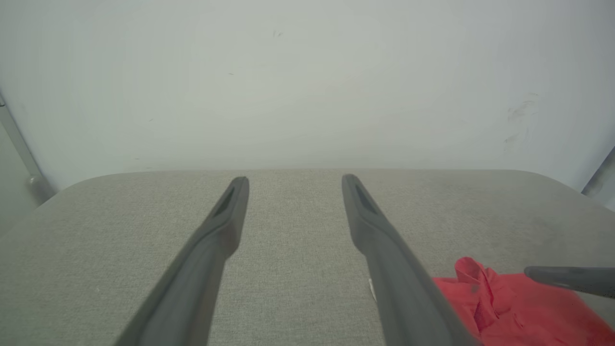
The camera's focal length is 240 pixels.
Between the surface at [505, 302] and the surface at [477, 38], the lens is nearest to the surface at [505, 302].
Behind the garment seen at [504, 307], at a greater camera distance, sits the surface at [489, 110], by 49.2 cm.
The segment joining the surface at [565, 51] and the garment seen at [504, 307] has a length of 84.7 cm.
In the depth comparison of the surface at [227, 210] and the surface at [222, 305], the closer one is the surface at [227, 210].
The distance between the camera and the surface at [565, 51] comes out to 63.0 cm.
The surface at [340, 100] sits 62.2 cm from the camera.
